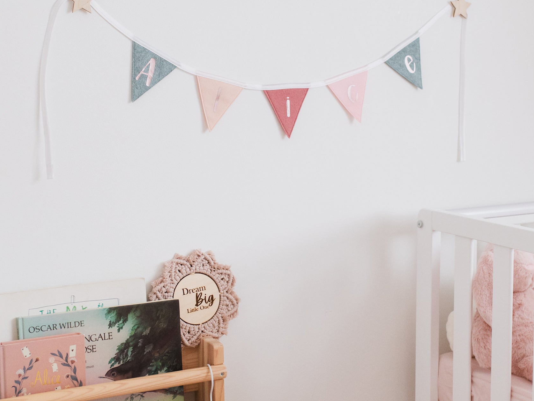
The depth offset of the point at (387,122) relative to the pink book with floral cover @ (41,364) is thirty-three centimetres.
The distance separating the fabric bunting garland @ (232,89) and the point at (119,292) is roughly forty-two centimetres.
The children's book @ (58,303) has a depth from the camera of one hundred sixty-nine centimetres.
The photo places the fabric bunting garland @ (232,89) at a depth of one hundred eighty-two centimetres.
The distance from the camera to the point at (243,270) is one hundred eighty-four centimetres.
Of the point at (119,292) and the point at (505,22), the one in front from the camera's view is the point at (119,292).
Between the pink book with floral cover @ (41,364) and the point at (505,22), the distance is one hundred fifteen centimetres.
